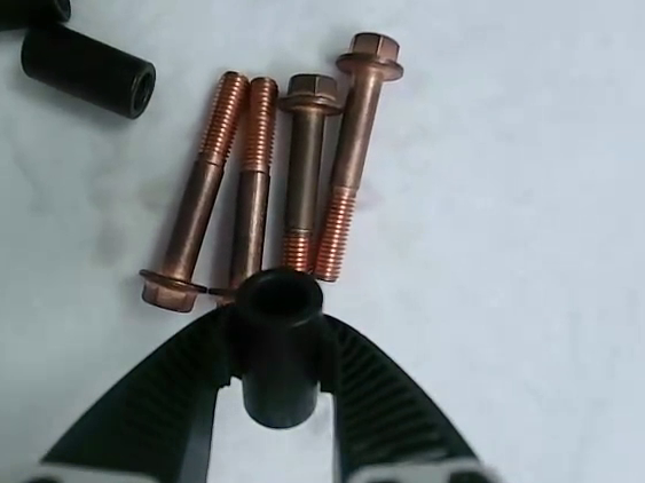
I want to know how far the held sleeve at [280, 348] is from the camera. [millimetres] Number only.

121

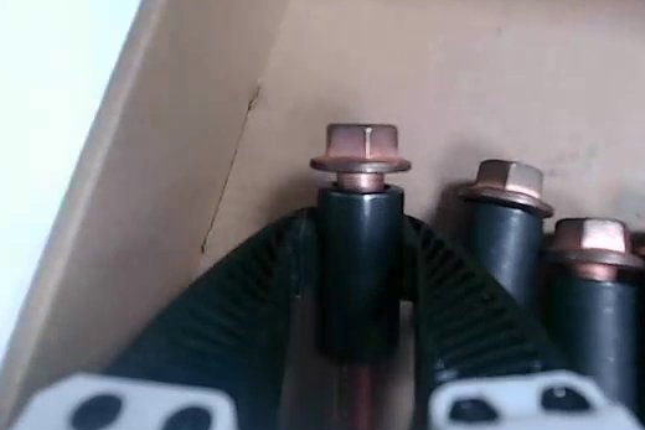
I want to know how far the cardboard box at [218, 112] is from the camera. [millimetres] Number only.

148

